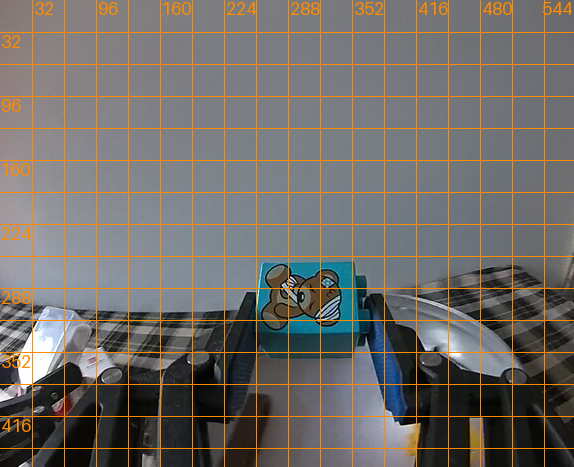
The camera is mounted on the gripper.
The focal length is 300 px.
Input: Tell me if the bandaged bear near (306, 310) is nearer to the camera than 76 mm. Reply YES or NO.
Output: NO
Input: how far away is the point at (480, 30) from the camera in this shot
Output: 296 mm
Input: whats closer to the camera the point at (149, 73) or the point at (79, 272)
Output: the point at (149, 73)
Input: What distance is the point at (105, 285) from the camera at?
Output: 426 mm
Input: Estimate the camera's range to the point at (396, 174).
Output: 368 mm
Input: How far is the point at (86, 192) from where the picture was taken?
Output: 391 mm
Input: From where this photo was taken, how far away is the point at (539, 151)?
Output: 346 mm
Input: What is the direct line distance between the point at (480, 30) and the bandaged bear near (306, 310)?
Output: 472 mm
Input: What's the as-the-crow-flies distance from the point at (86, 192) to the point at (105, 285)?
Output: 154 mm
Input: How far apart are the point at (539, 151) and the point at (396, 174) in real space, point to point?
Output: 278 mm
